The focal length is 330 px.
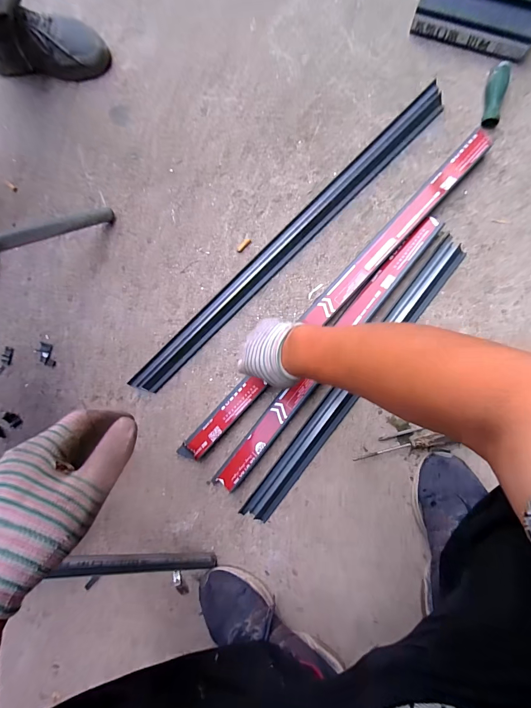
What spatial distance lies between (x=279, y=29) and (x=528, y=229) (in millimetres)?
596

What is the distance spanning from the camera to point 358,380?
30.8cm

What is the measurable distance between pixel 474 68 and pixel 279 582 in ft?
3.17

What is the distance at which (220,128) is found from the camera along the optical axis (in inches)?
25.31

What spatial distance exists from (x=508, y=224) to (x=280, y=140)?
0.43 metres

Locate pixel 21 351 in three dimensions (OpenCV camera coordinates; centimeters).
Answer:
(-48.9, -0.4, 65.9)

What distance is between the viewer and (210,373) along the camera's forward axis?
2.025ft

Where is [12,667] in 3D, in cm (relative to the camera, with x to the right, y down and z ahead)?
(-44.8, 55.5, 58.3)

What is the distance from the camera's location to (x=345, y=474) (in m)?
0.58

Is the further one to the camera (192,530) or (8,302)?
(8,302)

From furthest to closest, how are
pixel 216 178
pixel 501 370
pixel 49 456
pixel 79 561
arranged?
pixel 216 178, pixel 79 561, pixel 49 456, pixel 501 370

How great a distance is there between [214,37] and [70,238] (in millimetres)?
488

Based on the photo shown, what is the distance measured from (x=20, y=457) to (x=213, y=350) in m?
0.40

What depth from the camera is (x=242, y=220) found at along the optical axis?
0.62 meters

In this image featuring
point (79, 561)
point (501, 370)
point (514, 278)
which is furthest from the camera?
point (514, 278)

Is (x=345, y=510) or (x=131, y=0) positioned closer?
(x=345, y=510)

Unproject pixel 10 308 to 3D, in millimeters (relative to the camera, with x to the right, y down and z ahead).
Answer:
(-524, -94, 675)

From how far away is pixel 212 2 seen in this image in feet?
2.15

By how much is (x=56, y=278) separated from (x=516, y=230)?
2.820 ft

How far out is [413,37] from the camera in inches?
23.59

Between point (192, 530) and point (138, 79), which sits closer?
point (192, 530)

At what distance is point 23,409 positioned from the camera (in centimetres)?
65.1

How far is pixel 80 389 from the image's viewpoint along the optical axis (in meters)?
0.64
